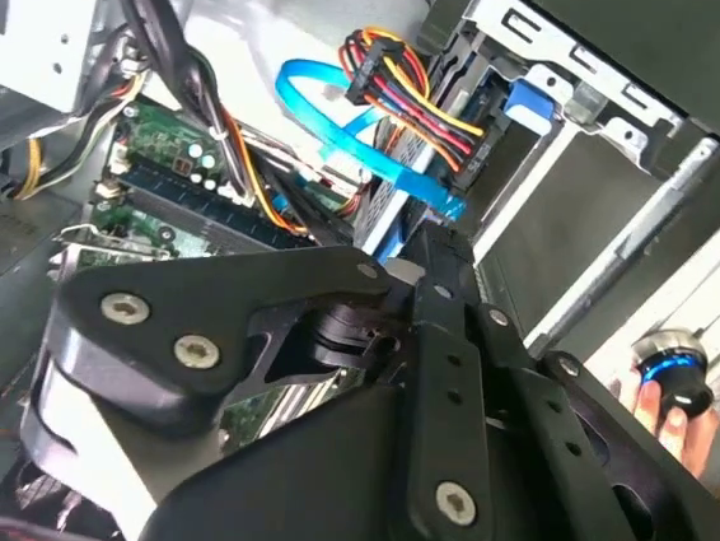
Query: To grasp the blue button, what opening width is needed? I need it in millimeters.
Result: 16 mm
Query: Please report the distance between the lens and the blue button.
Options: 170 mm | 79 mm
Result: 170 mm
